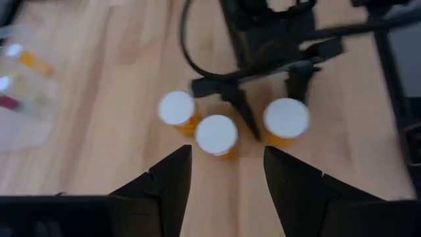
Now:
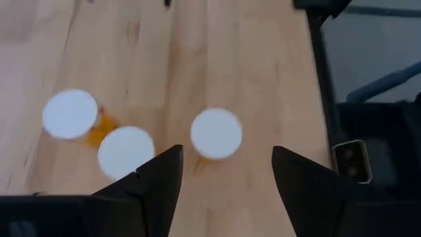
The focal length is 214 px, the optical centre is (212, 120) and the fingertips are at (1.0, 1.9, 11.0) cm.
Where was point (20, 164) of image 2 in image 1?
[135, 151]
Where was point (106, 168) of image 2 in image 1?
[203, 146]
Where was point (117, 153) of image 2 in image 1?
[210, 134]
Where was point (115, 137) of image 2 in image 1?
[207, 123]
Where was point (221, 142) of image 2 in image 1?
[291, 124]
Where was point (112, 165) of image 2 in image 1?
[207, 144]
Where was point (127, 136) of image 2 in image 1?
[216, 122]
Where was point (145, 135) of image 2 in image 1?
[229, 121]
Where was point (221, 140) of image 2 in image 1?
[291, 121]
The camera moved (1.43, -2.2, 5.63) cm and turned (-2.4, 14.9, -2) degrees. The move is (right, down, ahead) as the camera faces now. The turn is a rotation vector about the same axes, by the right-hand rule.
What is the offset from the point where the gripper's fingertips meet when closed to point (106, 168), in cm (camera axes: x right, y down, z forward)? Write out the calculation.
Match in image 1: (203, 146)
Lens distortion: small
Without the rotation = (203, 146) rotated by (2.4, -14.9, 2) degrees = (145, 137)
Parallax in x = 145 - 106 = 39 px
Pixels from centre = 145 - 212 = -67 px
Depth = (focal length * move right - pixels from centre * move ahead) / parallax = (214 * 1.43 - (-67) * 5.63) / 39 = (306.02 - (-377.21)) / 39 = 683.23 / 39 = 17.5 cm
Right of the camera = (x - centre x) * depth / focal length = (106 - 212) * 17.5 / 214 = -8.7 cm
Down from the camera = (y - centre y) * depth / focal length = (168 - 120) * 17.5 / 214 = 3.9 cm
From the fingertips = (right, down, depth) - fingertips = (-8.7, 3.9, 17.5) - (1.0, 1.9, 11.0) = (-9.7, 2.0, 6.5) cm
Between the fingers? no
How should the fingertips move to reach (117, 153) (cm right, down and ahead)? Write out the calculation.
Match in image 1: (210, 134)
Lens distortion: small
Without the rotation = (210, 134) rotated by (2.4, -14.9, 2) degrees = (153, 124)
Parallax in x = 153 - 117 = 36 px
Pixels from centre = 153 - 212 = -59 px
Depth = (focal length * move right - pixels from centre * move ahead) / parallax = (214 * 1.43 - (-59) * 5.63) / 36 = (306.02 - (-332.17)) / 36 = 638.19 / 36 = 17.7 cm
Right of the camera = (x - centre x) * depth / focal length = (117 - 212) * 17.7 / 214 = -7.9 cm
Down from the camera = (y - centre y) * depth / focal length = (153 - 120) * 17.7 / 214 = 2.7 cm
From the fingertips = (right, down, depth) - fingertips = (-7.9, 2.7, 17.7) - (1.0, 1.9, 11.0) = (-8.9, 0.8, 6.7) cm
Between the fingers? no
